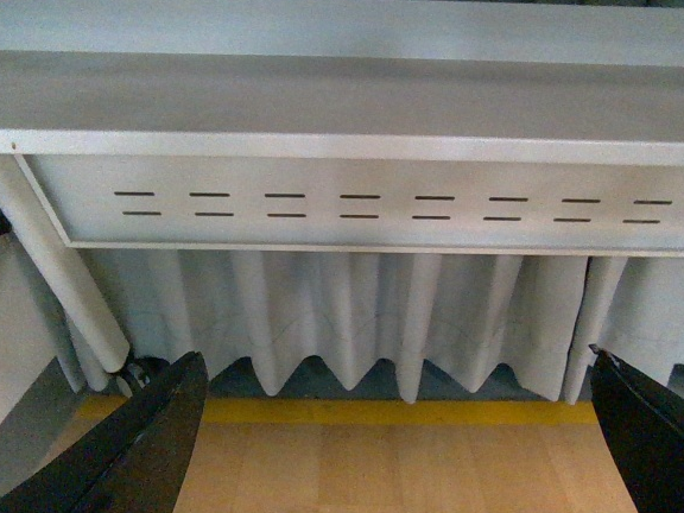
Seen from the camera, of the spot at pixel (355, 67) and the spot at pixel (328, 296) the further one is the spot at pixel (328, 296).
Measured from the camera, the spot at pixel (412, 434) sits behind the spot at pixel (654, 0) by 0.22 m.
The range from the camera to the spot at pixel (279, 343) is 0.78 m.
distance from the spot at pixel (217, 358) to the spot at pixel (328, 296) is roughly 0.25 m
